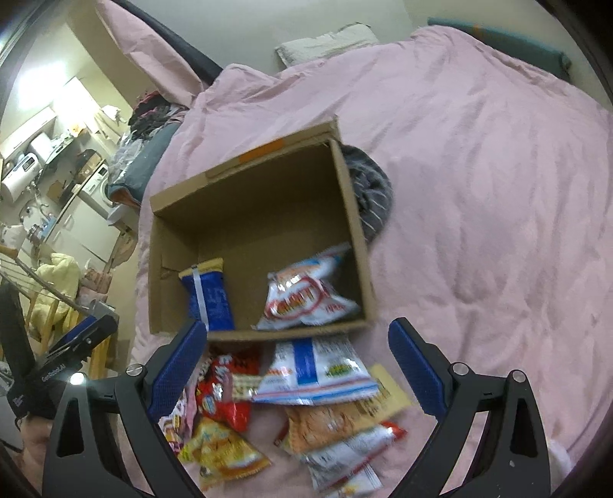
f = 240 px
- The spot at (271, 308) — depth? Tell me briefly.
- Looks like 23.5 centimeters.
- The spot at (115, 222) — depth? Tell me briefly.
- Looks like 82.1 centimeters.
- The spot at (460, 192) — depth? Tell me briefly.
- Looks like 26.6 centimeters.
